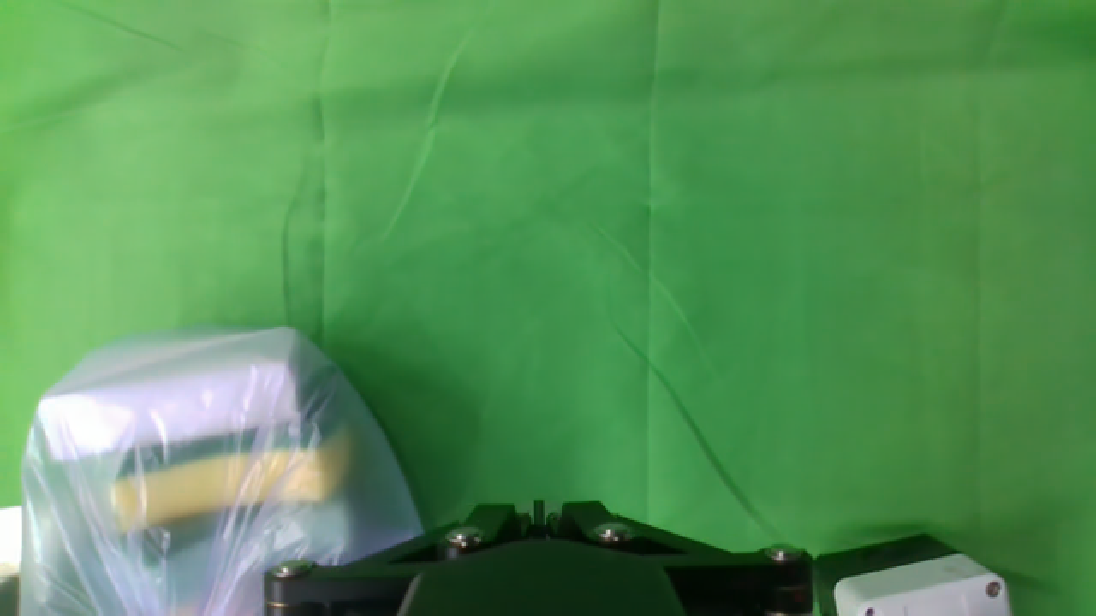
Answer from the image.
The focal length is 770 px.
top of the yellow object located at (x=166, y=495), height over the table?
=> 111 millimetres
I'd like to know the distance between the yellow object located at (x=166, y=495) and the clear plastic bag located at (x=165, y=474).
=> 8 millimetres
